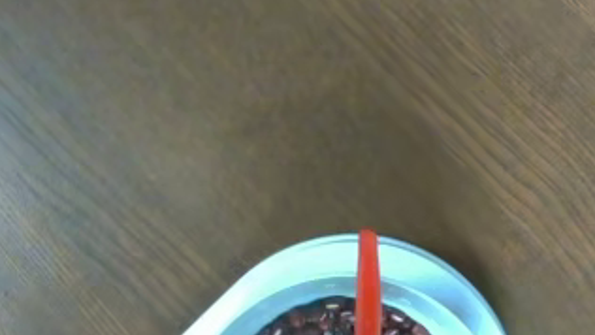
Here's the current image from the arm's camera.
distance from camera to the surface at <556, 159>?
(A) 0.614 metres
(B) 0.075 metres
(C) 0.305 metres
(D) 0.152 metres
C

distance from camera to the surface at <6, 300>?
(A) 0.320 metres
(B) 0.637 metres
A

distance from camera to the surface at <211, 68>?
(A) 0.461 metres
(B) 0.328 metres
B

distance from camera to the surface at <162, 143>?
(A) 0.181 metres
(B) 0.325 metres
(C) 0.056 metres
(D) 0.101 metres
B

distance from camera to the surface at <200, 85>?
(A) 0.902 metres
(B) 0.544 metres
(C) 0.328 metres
C

